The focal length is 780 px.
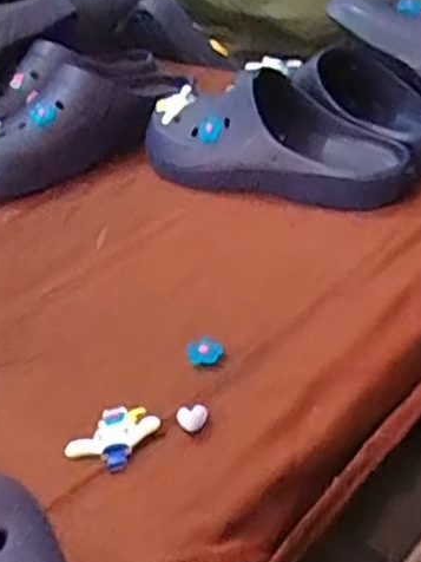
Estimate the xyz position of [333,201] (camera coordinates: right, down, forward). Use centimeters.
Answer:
(11.3, -7.3, 70.7)

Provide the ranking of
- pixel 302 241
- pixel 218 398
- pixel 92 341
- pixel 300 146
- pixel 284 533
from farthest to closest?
pixel 300 146 > pixel 302 241 > pixel 92 341 > pixel 218 398 > pixel 284 533

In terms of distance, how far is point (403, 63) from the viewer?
75.6cm

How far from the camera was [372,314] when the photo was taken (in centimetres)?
57.4

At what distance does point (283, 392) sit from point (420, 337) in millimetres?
124

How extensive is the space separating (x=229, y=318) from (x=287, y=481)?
5.65 inches

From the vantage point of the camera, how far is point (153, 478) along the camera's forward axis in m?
0.475

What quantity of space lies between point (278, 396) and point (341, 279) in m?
0.132

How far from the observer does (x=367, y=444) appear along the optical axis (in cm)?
51.7

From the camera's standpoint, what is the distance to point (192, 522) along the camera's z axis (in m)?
0.451

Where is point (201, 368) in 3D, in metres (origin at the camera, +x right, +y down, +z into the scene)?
(-0.006, 0.061, 0.545)

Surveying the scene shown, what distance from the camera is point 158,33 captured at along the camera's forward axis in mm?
1123

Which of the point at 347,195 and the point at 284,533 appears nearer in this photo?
the point at 284,533

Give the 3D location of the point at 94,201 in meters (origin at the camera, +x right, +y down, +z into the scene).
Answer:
(-0.118, -0.082, 0.802)

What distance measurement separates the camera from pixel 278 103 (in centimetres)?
75.0

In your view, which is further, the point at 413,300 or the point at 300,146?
the point at 300,146

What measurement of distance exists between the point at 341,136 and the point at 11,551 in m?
0.511

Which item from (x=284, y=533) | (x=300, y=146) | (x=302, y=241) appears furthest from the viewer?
(x=300, y=146)

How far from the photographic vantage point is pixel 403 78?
0.787 meters

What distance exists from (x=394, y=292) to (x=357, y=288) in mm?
28

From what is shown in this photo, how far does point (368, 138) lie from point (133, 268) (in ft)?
0.866

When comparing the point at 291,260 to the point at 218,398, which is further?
the point at 291,260

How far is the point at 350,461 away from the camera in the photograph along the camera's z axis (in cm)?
50.7
